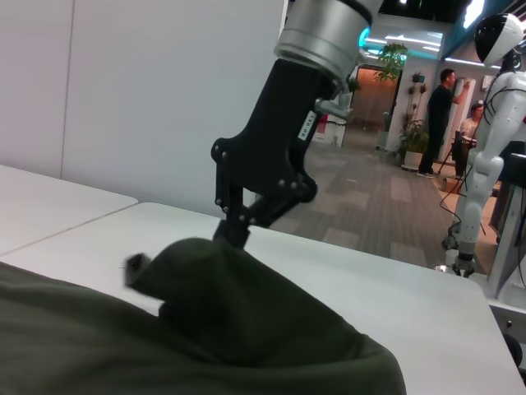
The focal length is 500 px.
real length of the shirt at (x=439, y=106) - 0.45 m
viewer distance to the cloth at (x=236, y=329) - 0.42 m
measured depth of the shirt at (x=439, y=106) - 5.03 m
